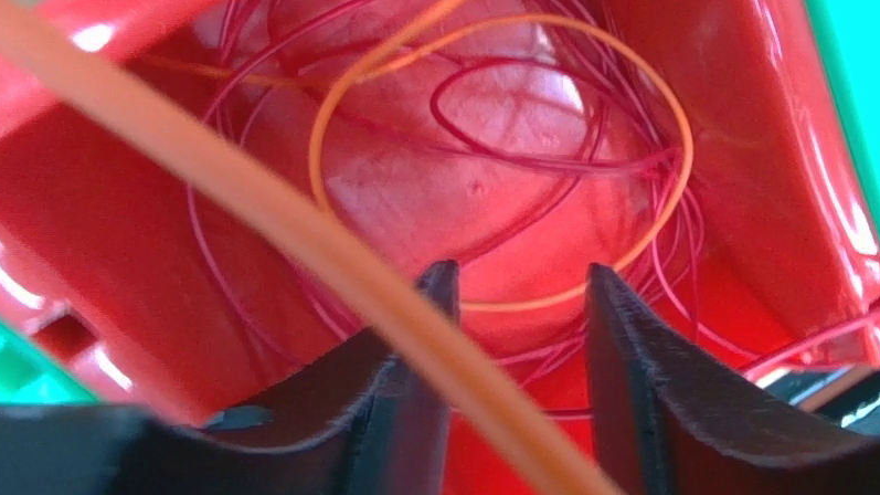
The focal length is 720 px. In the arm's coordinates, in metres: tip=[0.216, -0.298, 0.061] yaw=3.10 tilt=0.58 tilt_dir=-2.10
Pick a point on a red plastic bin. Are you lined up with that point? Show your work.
Red plastic bin: pixel (11, 192)
Spot straight below the gripper: (468, 197)
Error right in the image ≈ -0.079 m
Error up in the image ≈ 0.037 m
Image right, in the arm's axes = (cos(yaw), sin(yaw)) = (cos(3.10), sin(3.10)) = (-0.999, 0.042)
Image up, in the arm's axes = (-sin(yaw), cos(yaw)) = (-0.042, -0.999)
Move = error right × image right + error up × image up = -0.079 × (-0.999, 0.042) + 0.037 × (-0.042, -0.999) = (0.077, -0.040) m
Goal = tip + move = (0.216, -0.298) + (0.077, -0.040) = (0.293, -0.338) m
Length of the move = √(0.077² + (-0.040)²) = 0.087 m
Lined up (within 0.02 m)? 0.087 ≥ 0.02, so no
